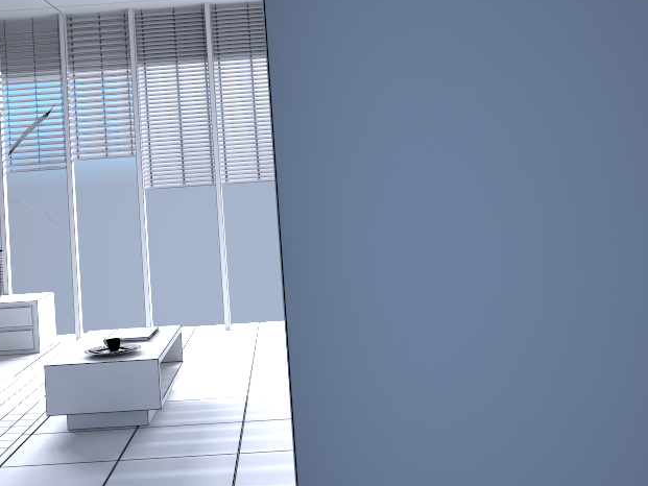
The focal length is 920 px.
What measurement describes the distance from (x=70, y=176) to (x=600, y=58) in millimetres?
6794

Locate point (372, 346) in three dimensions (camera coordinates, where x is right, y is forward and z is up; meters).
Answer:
(0.12, 2.38, -0.26)

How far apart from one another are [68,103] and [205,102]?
50.4 inches

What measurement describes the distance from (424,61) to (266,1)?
43cm

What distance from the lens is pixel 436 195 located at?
2.36m

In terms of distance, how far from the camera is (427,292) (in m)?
2.38

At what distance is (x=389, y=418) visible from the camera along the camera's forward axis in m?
2.39

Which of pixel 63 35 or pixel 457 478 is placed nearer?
pixel 457 478

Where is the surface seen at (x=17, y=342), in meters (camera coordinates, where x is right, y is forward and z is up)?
(-2.63, 7.90, -0.86)

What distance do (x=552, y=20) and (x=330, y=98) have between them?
1.97ft

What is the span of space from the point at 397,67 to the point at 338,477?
1.04 meters

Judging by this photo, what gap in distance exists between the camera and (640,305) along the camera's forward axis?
2.40 m

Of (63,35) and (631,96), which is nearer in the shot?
(631,96)

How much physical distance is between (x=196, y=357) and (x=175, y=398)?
1376 mm

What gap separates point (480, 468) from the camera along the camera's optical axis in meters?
2.41

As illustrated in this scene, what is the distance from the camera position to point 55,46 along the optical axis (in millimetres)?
8644

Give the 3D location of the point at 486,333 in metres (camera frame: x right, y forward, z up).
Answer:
(0.40, 2.39, -0.22)

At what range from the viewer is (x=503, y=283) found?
238cm

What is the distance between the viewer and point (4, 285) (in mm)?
8457

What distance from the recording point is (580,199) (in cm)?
238
